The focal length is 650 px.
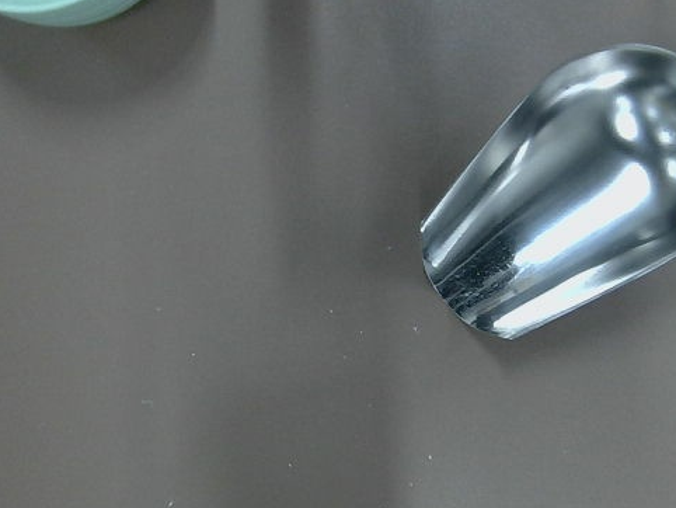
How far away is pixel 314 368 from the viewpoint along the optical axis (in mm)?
330

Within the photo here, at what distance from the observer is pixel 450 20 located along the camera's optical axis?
0.341 metres

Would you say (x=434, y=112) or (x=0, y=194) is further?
(x=0, y=194)

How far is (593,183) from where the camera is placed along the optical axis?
296mm

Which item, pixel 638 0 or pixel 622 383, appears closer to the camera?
pixel 622 383

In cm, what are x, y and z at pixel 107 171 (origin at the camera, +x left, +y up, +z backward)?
(12.3, 4.4, -35.9)

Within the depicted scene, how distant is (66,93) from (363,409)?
0.772ft

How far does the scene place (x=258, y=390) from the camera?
0.332 m

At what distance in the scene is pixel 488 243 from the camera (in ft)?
1.004

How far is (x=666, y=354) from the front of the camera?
0.997 ft

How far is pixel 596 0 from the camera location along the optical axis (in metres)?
0.331

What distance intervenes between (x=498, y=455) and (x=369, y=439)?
0.210ft

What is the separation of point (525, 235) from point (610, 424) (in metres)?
0.102

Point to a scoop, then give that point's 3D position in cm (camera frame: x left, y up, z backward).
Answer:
(588, 187), at (-11.6, 3.1, -29.7)

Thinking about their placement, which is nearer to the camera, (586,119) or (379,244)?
(586,119)

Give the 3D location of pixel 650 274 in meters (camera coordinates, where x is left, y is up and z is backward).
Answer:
(-0.153, -0.010, -0.309)

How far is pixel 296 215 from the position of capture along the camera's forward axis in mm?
341

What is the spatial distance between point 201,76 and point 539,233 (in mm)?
197
